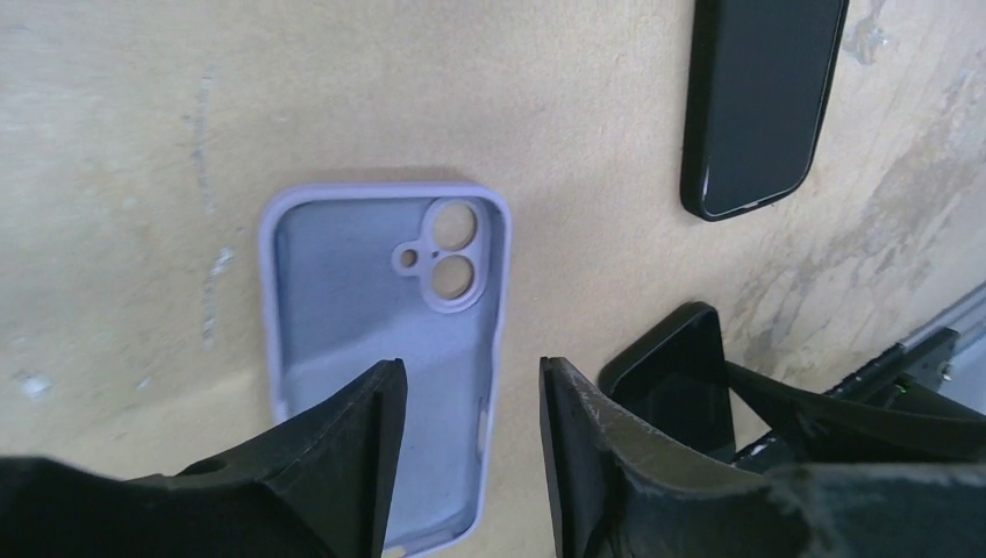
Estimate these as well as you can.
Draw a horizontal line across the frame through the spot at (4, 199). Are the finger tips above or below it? below
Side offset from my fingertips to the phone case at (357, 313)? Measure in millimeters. left: 38 millimeters
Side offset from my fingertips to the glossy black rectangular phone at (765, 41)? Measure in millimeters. right: 109 millimeters
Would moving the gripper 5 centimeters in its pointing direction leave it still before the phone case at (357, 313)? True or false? false
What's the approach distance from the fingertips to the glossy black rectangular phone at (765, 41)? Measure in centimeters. 11.3 centimeters
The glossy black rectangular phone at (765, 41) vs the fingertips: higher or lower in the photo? higher
